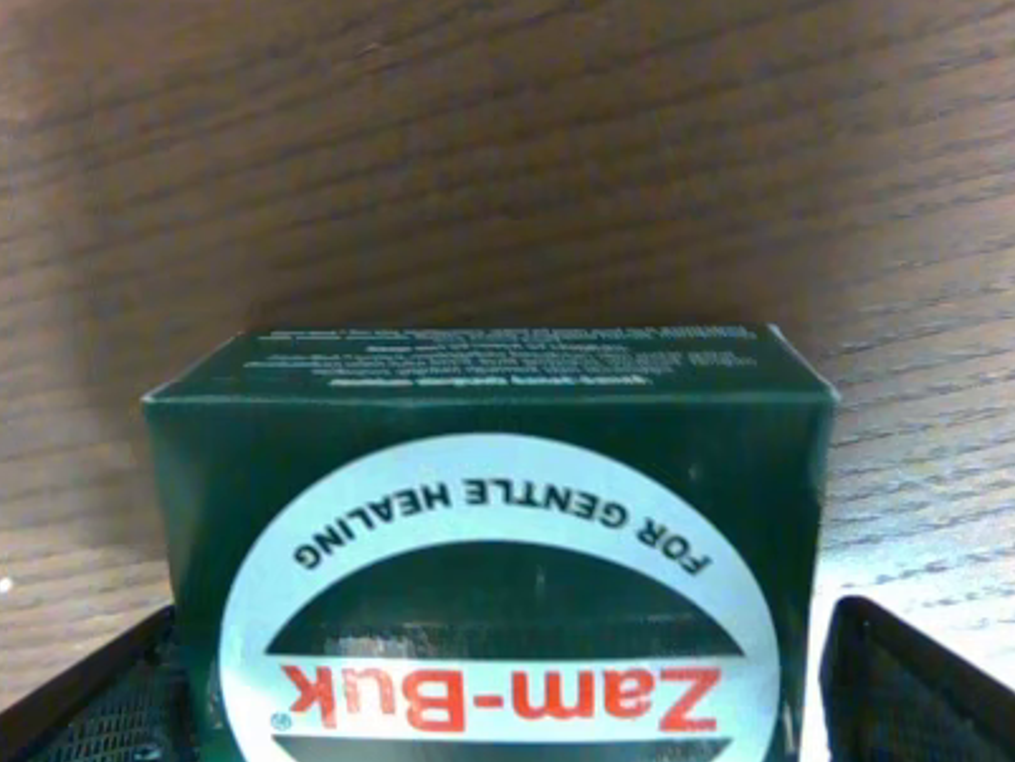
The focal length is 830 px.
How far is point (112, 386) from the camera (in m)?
0.101
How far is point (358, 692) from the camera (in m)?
0.082
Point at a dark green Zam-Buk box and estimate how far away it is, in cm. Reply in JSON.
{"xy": [489, 512], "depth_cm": 7.6}
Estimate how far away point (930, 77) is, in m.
0.087
